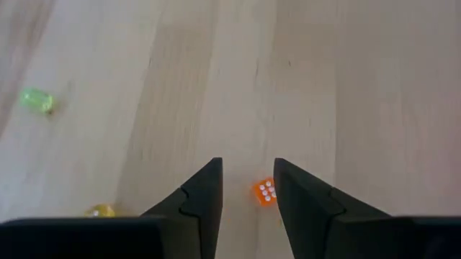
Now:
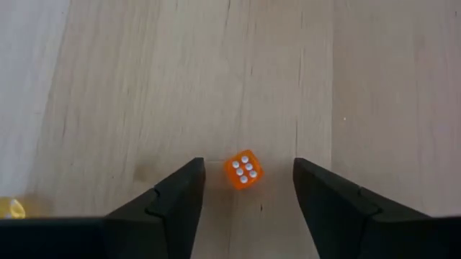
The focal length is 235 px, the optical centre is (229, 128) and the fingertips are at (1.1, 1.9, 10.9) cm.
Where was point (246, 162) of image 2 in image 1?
[270, 185]
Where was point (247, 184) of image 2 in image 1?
[270, 202]
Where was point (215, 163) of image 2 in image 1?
[247, 186]
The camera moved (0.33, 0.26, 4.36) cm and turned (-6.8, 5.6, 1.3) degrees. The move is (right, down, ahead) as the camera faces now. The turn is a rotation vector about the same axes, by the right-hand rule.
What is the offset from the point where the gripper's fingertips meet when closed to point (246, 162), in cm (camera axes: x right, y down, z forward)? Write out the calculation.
Match in image 1: (270, 185)
Lens distortion: small
Without the rotation = (270, 185) rotated by (6.8, -5.6, -1.3) degrees = (247, 155)
Shift in y = 155 - 162 = -7 px, too small to triangulate
Depth by eye ≈ 9.9 cm
Right of the camera = (x - centre x) * depth / focal length = (246 - 229) * 9.9 / 235 = 0.7 cm
Down from the camera = (y - centre y) * depth / focal length = (162 - 128) * 9.9 / 235 = 1.4 cm
Offset = (right, down, depth) - fingertips = (0.7, 1.4, 9.9) - (1.1, 1.9, 10.9) = (-0.4, -0.5, -1.0) cm
Between the fingers? yes
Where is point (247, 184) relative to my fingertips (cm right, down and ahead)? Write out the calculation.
Match in image 1: (270, 202)
Lens distortion: small
Without the rotation = (270, 202) rotated by (6.8, -5.6, -1.3) degrees = (247, 171)
Shift in y = 171 - 184 = -13 px
Pixels from centre = 171 - 128 = 43 px
Depth = (focal length * move down - pixels from centre * move ahead) / shift = (235 * 0.26 - 43 * 4.36) / (-13) = (61.1 - 187.48) / (-13) = -126.38 / (-13) = 9.7 cm
Right of the camera = (x - centre x) * depth / focal length = (247 - 229) * 9.7 / 235 = 0.7 cm
Down from the camera = (y - centre y) * depth / focal length = (184 - 128) * 9.7 / 235 = 2.3 cm
Offset = (right, down, depth) - fingertips = (0.7, 2.3, 9.7) - (1.1, 1.9, 10.9) = (-0.4, 0.4, -1.2) cm
Between the fingers? yes
